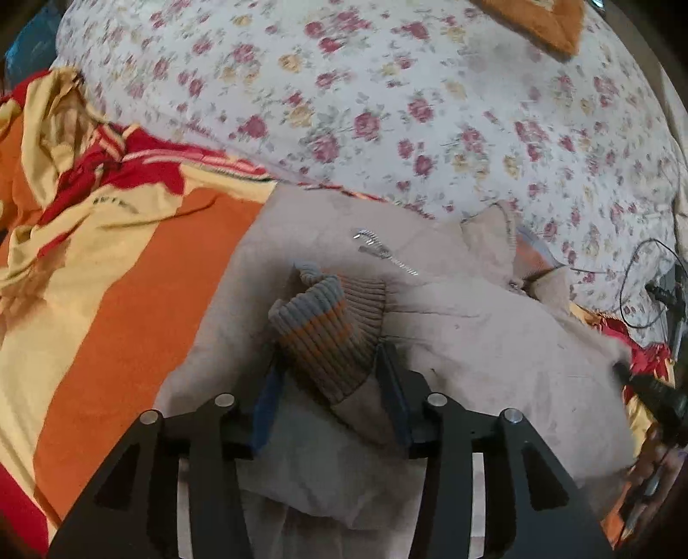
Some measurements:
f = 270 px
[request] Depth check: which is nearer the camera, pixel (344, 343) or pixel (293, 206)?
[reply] Pixel (344, 343)
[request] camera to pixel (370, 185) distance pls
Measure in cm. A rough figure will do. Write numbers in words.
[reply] Twenty-five centimetres
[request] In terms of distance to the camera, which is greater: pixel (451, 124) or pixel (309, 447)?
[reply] Pixel (451, 124)
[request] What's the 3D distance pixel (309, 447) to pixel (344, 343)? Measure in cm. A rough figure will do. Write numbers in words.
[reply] Five centimetres
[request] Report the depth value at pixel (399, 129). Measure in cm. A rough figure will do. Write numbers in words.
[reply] Twenty-two centimetres
